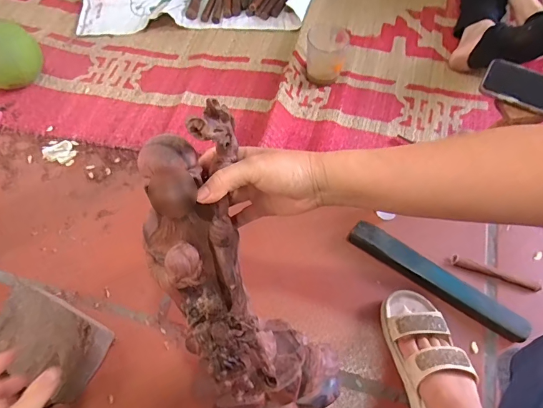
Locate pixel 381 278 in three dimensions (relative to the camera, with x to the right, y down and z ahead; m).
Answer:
(0.187, 0.126, 0.657)

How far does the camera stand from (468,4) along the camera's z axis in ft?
2.984

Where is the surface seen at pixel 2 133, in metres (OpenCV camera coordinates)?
(-0.553, -0.145, 0.801)

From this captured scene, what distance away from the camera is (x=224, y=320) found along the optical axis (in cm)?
38.7

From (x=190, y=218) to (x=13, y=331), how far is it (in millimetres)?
369

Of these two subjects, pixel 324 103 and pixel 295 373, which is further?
pixel 324 103

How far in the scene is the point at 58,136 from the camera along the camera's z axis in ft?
2.600

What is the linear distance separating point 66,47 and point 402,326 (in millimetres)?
940

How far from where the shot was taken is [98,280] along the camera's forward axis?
65.8 cm

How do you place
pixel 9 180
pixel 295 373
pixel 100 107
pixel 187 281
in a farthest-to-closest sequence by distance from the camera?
pixel 100 107, pixel 9 180, pixel 295 373, pixel 187 281

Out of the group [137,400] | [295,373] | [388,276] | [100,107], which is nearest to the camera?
[295,373]

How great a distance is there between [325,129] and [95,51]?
57.7cm

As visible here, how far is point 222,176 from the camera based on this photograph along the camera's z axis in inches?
12.80

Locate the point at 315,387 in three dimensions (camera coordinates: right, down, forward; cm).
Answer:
(5.7, 23.9, 50.5)

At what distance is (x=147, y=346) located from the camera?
1.981ft

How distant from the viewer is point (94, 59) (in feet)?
2.939

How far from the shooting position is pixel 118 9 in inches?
38.07

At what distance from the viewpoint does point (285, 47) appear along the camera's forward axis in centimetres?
90.9

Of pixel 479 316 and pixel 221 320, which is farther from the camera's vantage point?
pixel 479 316

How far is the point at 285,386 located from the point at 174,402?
19.8 cm

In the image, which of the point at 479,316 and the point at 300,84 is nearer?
the point at 479,316

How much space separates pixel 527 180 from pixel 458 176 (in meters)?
0.042

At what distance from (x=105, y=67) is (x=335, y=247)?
0.659 m
